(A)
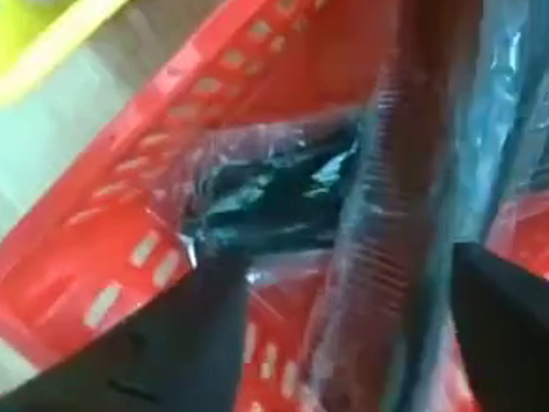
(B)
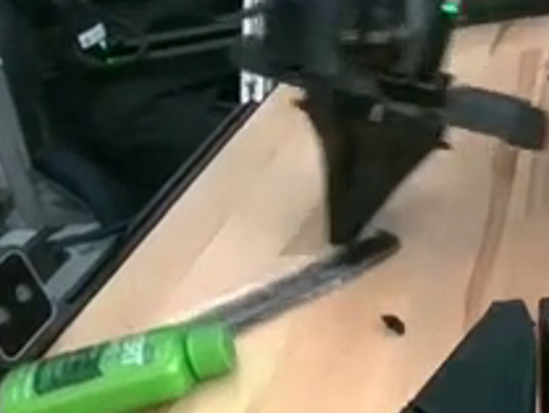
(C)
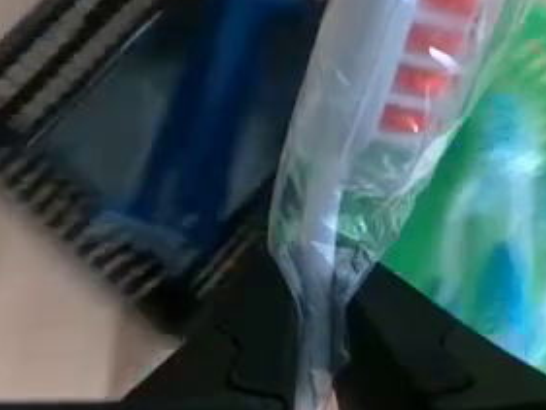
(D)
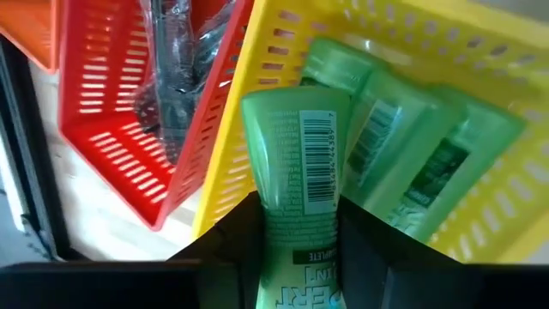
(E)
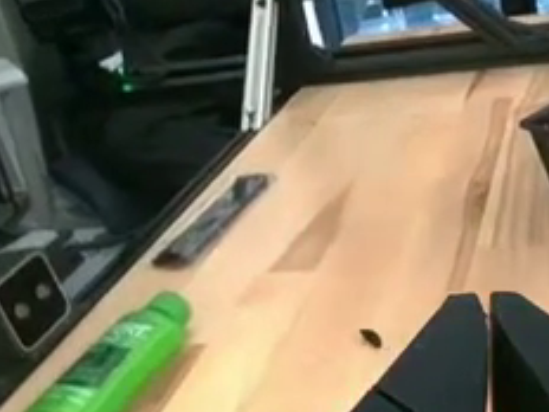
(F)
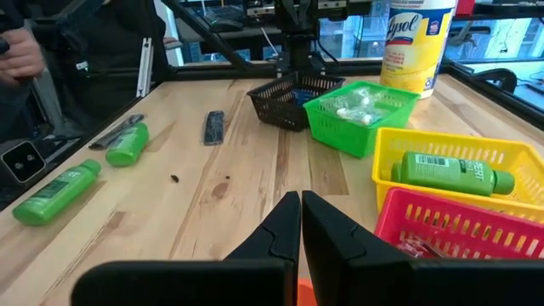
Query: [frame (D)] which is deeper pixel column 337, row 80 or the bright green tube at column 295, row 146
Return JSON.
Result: {"answer": "pixel column 337, row 80"}
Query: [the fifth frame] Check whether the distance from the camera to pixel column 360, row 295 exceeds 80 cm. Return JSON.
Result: {"answer": false}
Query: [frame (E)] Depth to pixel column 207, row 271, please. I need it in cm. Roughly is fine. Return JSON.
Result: {"answer_cm": 50}
